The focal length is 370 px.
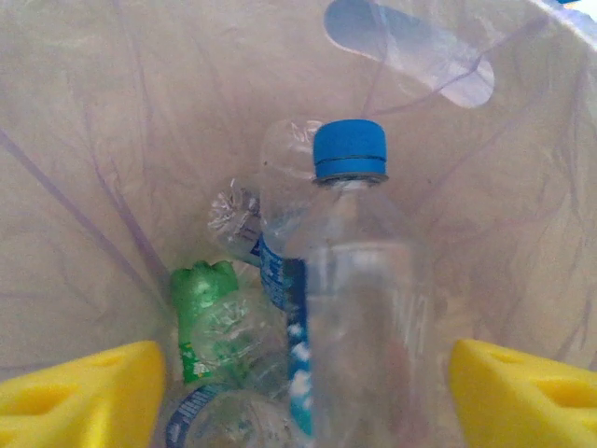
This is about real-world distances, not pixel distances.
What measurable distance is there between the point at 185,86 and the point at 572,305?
210 mm

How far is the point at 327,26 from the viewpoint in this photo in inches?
7.07

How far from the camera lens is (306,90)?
0.695 feet

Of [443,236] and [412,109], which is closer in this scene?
[412,109]

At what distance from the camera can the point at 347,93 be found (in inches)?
8.07

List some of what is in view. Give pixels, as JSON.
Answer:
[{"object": "blue-capped bottle", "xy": [360, 280]}]

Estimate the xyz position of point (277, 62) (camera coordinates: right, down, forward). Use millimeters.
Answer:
(-12, -88, 199)

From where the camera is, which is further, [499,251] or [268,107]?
[268,107]

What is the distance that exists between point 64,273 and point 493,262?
230 mm

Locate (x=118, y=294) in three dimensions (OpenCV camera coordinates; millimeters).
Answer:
(-127, 50, 256)

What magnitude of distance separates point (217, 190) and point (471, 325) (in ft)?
0.649

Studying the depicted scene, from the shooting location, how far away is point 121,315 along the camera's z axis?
262mm

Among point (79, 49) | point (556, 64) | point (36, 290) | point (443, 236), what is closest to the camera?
point (556, 64)

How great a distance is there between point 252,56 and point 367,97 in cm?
6.6

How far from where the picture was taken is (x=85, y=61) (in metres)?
0.166

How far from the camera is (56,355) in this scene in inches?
7.74

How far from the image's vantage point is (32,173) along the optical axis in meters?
0.170

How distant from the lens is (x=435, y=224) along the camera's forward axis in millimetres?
225
